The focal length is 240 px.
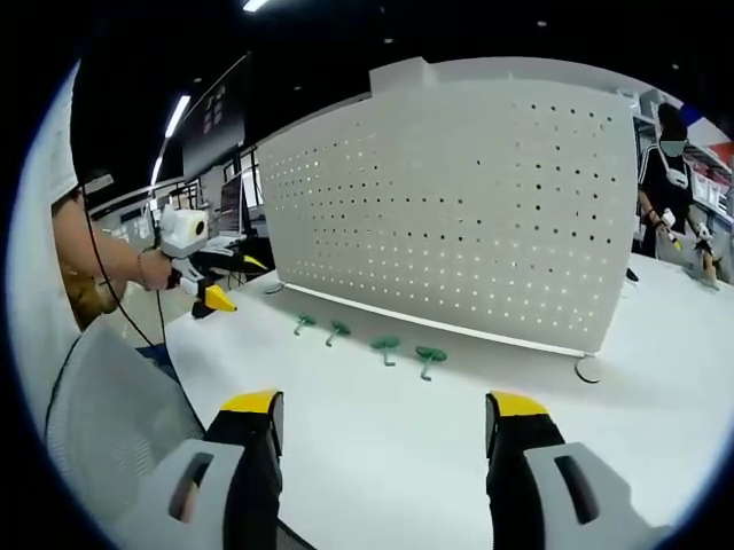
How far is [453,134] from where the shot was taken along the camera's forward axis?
25.9cm

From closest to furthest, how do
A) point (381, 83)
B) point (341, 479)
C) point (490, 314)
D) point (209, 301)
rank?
point (341, 479) → point (209, 301) → point (490, 314) → point (381, 83)

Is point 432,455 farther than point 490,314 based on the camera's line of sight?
No

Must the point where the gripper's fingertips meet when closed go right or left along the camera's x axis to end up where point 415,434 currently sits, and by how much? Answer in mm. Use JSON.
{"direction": "right", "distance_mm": 26}

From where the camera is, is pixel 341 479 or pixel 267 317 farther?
pixel 267 317

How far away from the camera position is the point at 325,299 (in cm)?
52.2

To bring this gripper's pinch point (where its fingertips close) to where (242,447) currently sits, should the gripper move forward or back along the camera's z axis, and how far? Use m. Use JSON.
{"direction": "back", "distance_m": 0.070}

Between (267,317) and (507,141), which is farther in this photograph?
(267,317)

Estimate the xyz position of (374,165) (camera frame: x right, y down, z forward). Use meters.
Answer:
(-0.009, -0.177, 0.339)

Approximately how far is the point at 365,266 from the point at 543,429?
384 millimetres

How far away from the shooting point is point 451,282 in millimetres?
348

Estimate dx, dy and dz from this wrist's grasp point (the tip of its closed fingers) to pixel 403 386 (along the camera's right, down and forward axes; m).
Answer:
(0.017, 0.076, 0.154)

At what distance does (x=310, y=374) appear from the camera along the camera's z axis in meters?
0.31

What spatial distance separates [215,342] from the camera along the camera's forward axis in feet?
1.26

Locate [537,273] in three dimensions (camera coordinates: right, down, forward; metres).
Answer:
(0.205, -0.011, 0.270)

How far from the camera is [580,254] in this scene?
0.740 feet

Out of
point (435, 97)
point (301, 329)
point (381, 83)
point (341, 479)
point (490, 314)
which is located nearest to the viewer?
point (341, 479)

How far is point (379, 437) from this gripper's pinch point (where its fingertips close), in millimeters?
140

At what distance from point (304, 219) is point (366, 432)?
40.7 cm

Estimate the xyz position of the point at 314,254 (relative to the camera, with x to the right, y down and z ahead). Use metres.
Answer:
(-0.137, -0.056, 0.495)

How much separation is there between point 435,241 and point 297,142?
331mm

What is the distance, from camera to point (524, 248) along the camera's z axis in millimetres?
268

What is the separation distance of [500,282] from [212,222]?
5.05 meters

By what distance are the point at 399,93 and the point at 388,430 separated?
428 mm

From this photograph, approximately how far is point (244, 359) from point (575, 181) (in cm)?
53.5

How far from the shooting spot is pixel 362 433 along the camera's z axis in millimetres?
222

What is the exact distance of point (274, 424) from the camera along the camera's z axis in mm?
82
